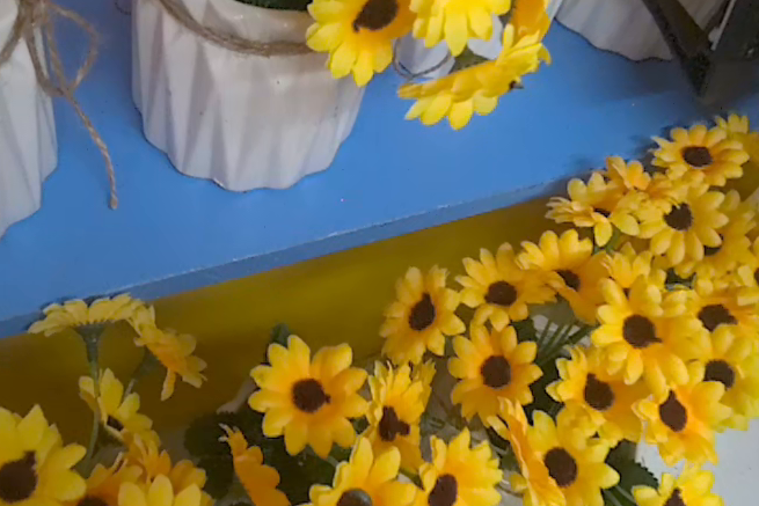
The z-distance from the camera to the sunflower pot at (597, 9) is 37.7 cm.
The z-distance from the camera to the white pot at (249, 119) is 26.4 cm.
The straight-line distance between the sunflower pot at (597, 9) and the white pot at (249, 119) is 20.4 cm.
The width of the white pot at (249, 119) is 8.3 cm.
